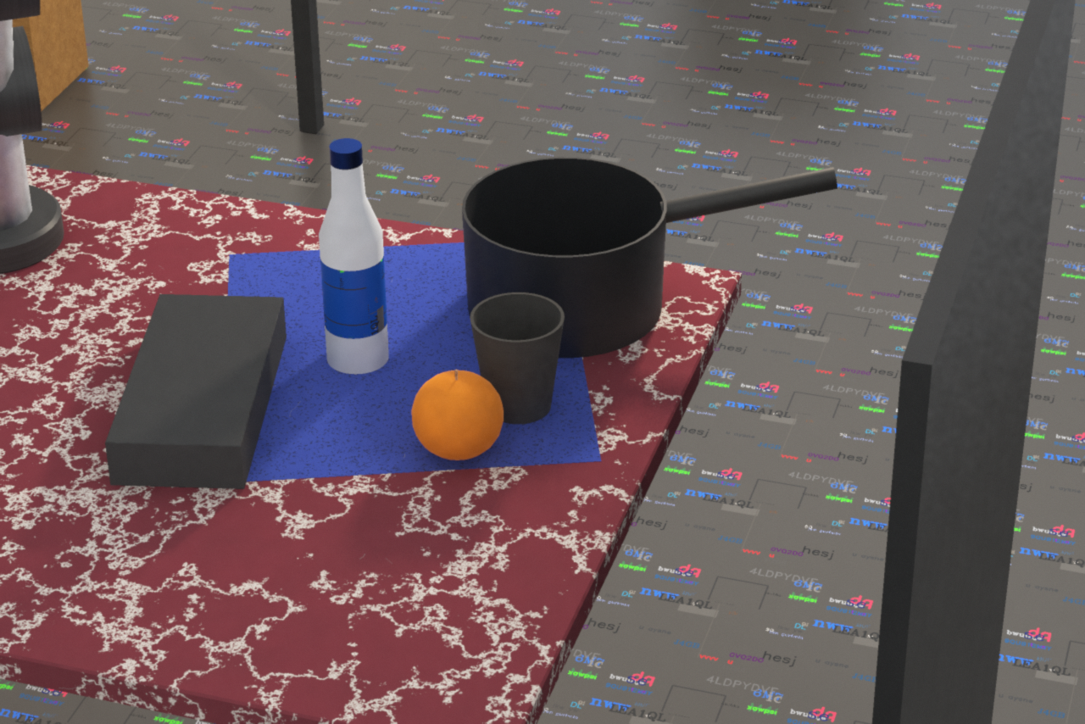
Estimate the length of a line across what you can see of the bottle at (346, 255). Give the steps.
Actual size ≈ 5.9 cm
Edge pixels: (320, 257), (383, 254)
Size in pixels = √((383 - 320)² + (257 - 254)²) = 63 px
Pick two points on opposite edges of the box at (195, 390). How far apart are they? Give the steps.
Actual size ≈ 13.1 cm
Edge pixels: (130, 372), (265, 410)
Size in pixels = √((265 - 130)² + (410 - 372)²) = 140 px
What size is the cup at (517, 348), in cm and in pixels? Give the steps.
Actual size ≈ 12.3 cm
Edge pixels: (517, 292), (517, 424)
Size in pixels = 424 - 292 = 132 px
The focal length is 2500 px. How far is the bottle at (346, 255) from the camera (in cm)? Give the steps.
Distance = focal length × actual size / size in pixels = 2500 × 5.9 / 63 = 234.1 cm
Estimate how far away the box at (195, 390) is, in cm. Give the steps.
Distance = focal length × actual size / size in pixels = 2500 × 13.1 / 140 = 233.9 cm
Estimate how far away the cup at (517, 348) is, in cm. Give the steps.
Distance = focal length × actual size / size in pixels = 2500 × 12.3 / 132 = 233.0 cm
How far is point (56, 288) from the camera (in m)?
2.54
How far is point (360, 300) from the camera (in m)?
2.36
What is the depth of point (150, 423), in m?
2.25
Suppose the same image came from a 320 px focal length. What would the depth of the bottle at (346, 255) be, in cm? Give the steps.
Distance = focal length × actual size / size in pixels = 320 × 5.9 / 63 = 30.0 cm
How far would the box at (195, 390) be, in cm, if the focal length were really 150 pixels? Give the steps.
Distance = focal length × actual size / size in pixels = 150 × 13.1 / 140 = 14.0 cm
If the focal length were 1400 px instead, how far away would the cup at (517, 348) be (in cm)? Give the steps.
Distance = focal length × actual size / size in pixels = 1400 × 12.3 / 132 = 130.5 cm
